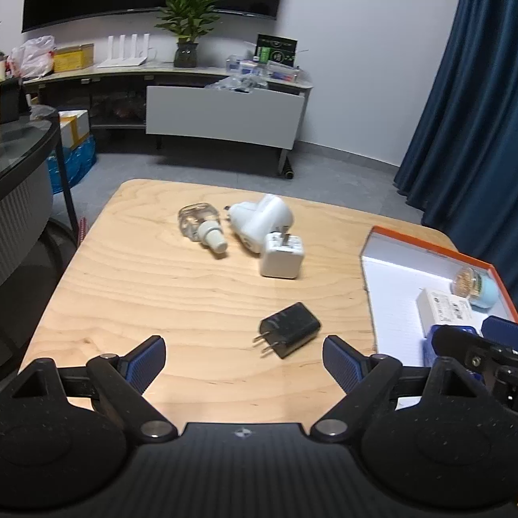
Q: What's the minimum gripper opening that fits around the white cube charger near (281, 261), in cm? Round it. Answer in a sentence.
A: The real width of the white cube charger near (281, 261) is roughly 4 cm.
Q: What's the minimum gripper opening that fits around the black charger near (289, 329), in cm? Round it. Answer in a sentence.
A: The real width of the black charger near (289, 329) is roughly 5 cm.
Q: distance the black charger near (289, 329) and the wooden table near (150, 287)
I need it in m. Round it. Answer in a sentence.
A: The vector from the black charger near (289, 329) to the wooden table near (150, 287) has a length of 0.13 m.
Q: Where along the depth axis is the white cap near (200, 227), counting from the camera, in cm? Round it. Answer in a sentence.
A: The white cap near (200, 227) lies at roughly 31 cm from the camera.
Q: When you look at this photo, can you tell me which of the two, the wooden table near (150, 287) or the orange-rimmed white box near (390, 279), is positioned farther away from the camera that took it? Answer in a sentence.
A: Depth comparison of the wooden table near (150, 287) and the orange-rimmed white box near (390, 279): the farther is the orange-rimmed white box.
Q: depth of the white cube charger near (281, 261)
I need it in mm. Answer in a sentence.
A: From where the picture was taken, the white cube charger near (281, 261) is about 289 mm away.
